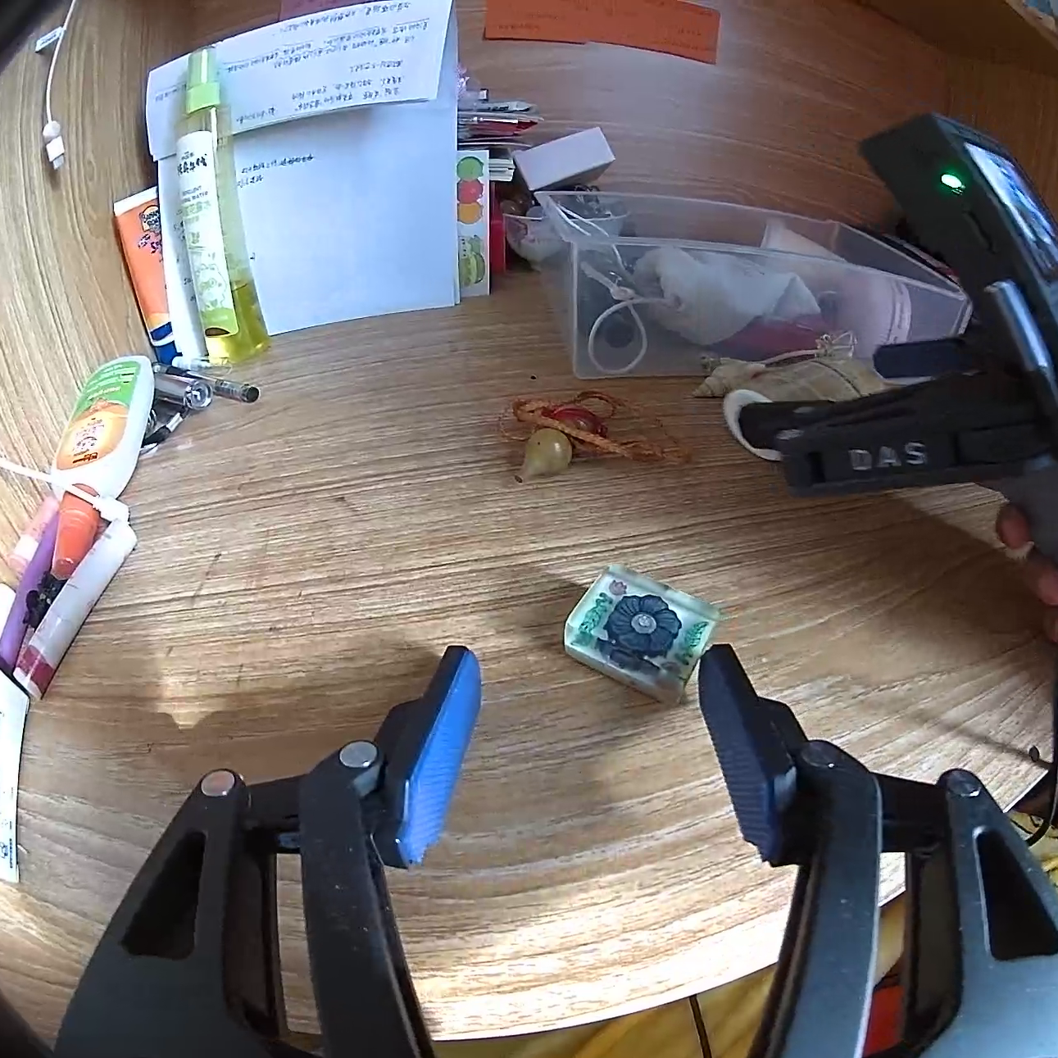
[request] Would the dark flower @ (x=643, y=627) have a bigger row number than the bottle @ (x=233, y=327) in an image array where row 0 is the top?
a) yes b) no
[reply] a) yes
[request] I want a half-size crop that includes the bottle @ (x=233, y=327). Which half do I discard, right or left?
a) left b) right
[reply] b) right
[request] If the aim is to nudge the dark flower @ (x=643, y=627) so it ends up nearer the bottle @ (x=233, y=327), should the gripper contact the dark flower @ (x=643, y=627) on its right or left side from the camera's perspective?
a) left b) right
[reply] b) right
